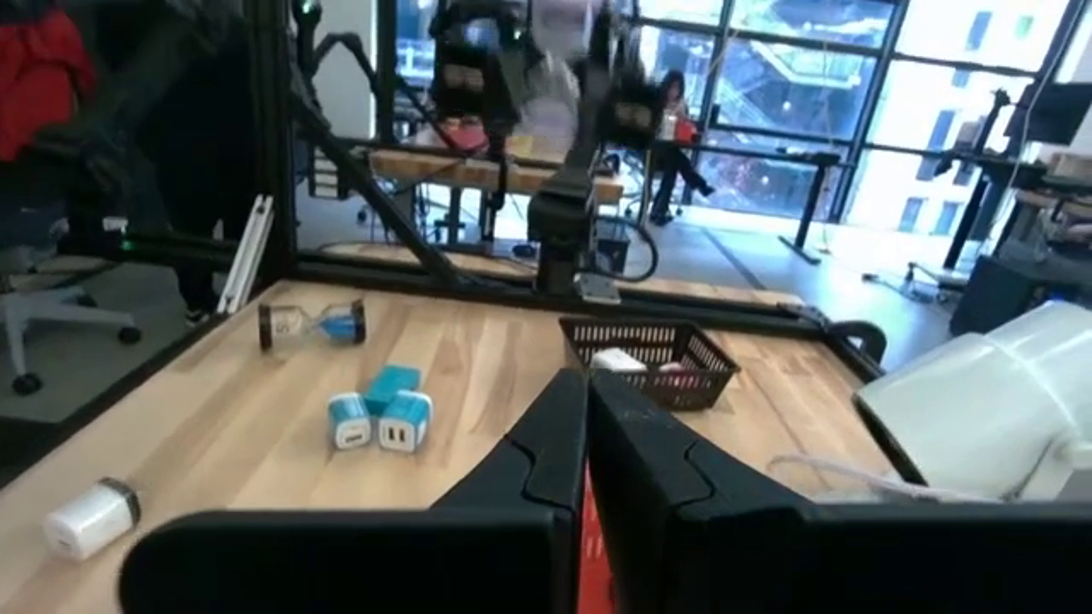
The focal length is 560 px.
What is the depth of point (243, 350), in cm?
54.5
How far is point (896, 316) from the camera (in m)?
3.10
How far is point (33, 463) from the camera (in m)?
0.37
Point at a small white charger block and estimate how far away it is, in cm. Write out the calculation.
Position in the image: (96, 519)
Opposite edges: (78, 498), (108, 542)
Size in the image = √((108 - 78)² + (542 - 498)²) = 53 px
Actual size ≈ 3.0 cm
Depth = focal length × actual size / size in the image = 560 × 3.0 / 53 = 31.7 cm
